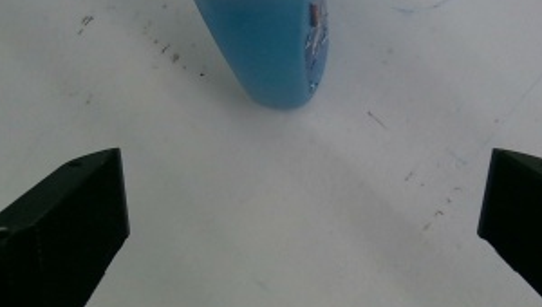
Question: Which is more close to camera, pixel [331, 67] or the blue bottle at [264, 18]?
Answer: blue bottle at [264, 18]

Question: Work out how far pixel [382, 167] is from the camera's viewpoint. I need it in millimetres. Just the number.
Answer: 244

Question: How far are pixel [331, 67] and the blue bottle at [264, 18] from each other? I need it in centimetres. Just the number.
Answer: 13.4

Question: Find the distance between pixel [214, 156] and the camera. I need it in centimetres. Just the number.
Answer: 25.8

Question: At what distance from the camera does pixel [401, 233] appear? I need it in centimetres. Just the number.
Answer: 23.9

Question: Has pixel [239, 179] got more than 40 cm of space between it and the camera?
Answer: no

